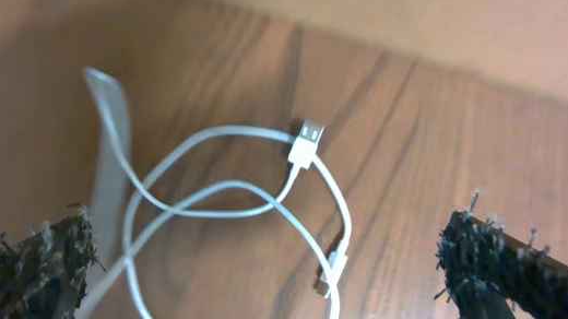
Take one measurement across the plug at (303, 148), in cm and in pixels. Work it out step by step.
Actual size ≈ 2.7 cm
Endpoints: (297, 164), (315, 123)
Apparent size = √((315 - 297)² + (164 - 123)²) = 45 px
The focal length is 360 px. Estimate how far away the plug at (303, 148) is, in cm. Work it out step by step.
Depth = focal length × actual size / apparent size = 360 × 2.7 / 45 = 21.6 cm
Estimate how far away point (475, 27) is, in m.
0.201
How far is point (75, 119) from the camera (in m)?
0.225
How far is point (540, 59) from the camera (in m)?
0.203
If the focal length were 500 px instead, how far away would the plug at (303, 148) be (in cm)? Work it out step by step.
Depth = focal length × actual size / apparent size = 500 × 2.7 / 45 = 30.0 cm
